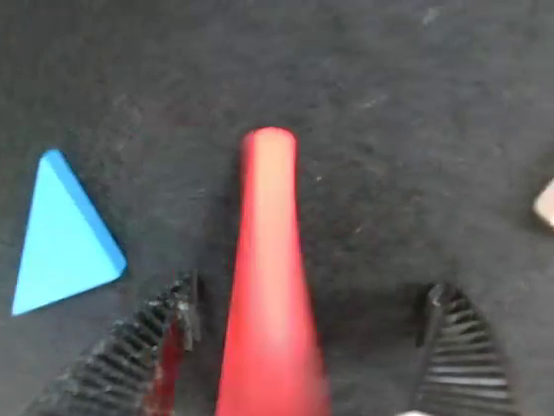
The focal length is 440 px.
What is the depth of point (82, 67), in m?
0.10
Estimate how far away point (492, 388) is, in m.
0.08
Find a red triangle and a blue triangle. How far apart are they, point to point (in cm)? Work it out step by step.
Red triangle: at (269, 307), depth ~ 10.8 cm
Blue triangle: at (60, 241), depth ~ 12.0 cm
Gap across the image ~ 5.8 cm
Depth gap = 12.0 - 10.8 = 1.2 cm
Distance = sqrt(gap across the image**2 + depth gap**2) = sqrt(5.8**2 + 1.2**2) = 5.9 cm
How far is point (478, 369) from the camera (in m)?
0.09
